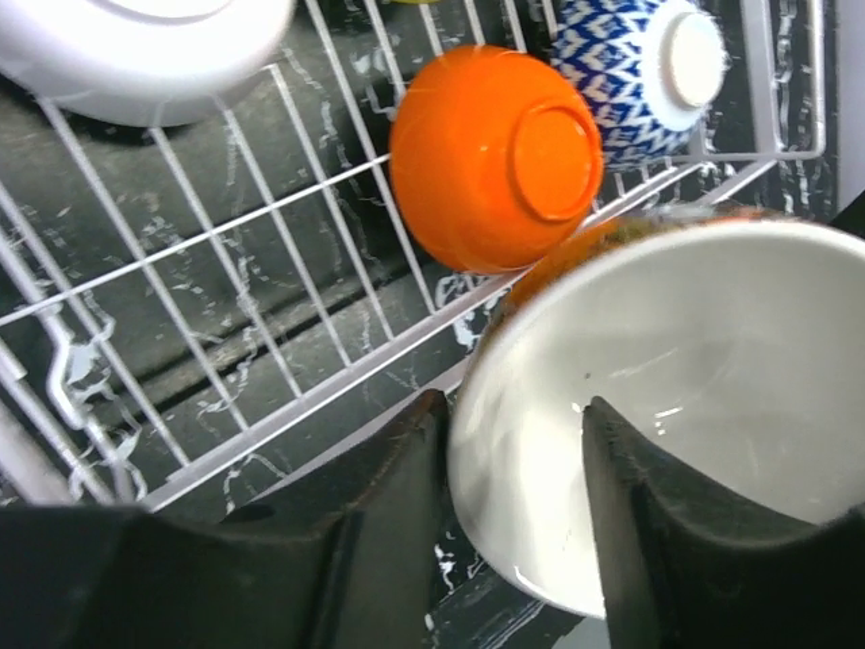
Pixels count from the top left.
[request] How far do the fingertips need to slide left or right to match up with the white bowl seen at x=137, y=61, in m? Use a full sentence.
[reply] The sideways correction needed to align the end effector with the white bowl seen at x=137, y=61 is 0.116 m left.
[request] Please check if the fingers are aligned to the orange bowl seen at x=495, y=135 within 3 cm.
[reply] Yep
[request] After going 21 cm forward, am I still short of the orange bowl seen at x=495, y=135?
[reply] Nope
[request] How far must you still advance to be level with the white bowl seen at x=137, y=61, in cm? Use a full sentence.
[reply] The remaining forward travel before the fingers are even with the white bowl seen at x=137, y=61 is 9.4 cm.
